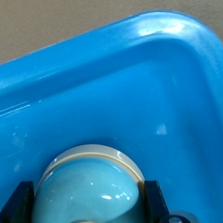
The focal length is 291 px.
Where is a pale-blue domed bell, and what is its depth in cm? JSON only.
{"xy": [89, 207], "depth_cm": 12.9}
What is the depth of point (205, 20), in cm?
17.1
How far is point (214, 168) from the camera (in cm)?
16.6
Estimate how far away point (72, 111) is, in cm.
17.3
